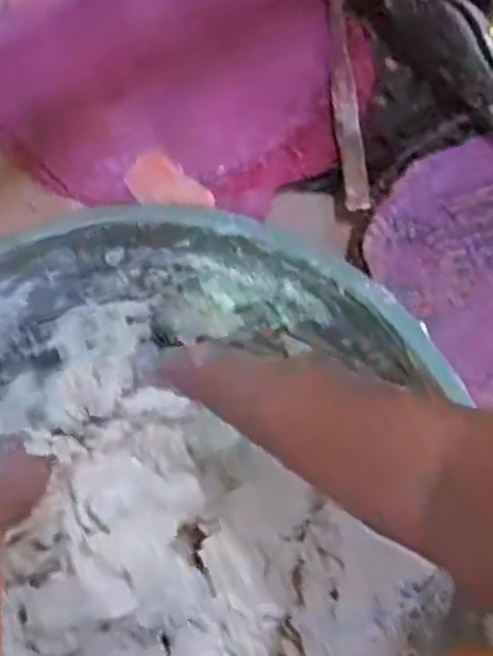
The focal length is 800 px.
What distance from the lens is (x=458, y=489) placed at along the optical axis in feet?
1.304

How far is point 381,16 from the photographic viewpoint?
82.5 centimetres

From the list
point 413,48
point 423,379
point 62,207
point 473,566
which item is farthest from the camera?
point 413,48

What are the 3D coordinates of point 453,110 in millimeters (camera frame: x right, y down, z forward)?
(200, -213, 792)

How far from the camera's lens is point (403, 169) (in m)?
0.757

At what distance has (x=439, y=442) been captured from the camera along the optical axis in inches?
15.81

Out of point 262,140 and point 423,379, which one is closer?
point 423,379

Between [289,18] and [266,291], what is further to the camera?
[289,18]

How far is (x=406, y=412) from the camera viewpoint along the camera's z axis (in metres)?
0.417

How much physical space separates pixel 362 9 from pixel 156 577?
2.005 ft

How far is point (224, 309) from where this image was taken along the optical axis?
62.0 centimetres

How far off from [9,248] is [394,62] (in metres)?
0.478

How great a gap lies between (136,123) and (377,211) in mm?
238

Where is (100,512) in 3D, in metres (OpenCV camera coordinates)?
(-0.099, 0.124, 0.541)

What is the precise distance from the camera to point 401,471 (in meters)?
0.419

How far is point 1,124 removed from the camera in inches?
29.37

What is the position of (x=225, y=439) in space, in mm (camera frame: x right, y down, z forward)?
(-16, 80, 588)

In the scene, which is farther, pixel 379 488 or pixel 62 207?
pixel 62 207

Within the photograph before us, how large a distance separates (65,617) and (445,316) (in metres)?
0.402

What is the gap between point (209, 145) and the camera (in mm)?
743

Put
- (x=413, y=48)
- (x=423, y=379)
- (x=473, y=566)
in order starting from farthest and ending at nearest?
1. (x=413, y=48)
2. (x=423, y=379)
3. (x=473, y=566)

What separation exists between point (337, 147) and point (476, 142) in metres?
0.129

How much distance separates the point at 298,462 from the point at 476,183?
1.327ft
